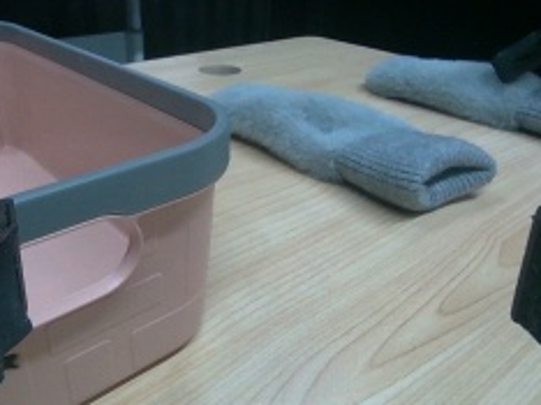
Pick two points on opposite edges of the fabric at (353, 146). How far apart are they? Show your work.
Real span ≈ 20.9 cm
Edge pixels: (213, 97), (477, 189)
Span in the image = √((477 − 213)² + (189 − 97)²) = 280 px
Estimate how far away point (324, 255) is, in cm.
26.1
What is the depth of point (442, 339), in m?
0.209
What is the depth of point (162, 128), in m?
0.213
